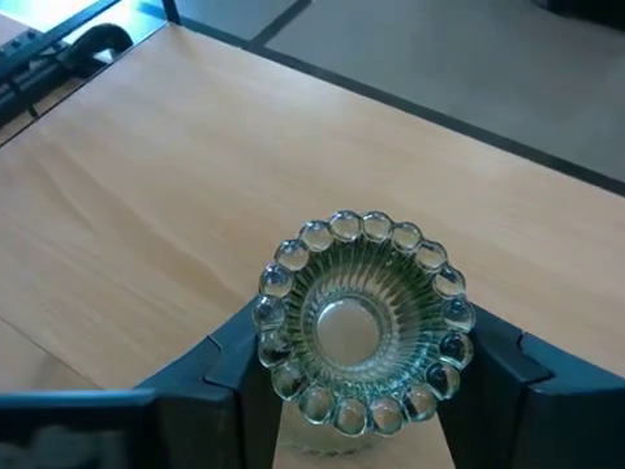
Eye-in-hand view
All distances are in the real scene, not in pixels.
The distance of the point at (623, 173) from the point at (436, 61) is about 861 mm.
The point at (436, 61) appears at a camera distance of 1838 mm.
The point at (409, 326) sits 84 mm from the camera.
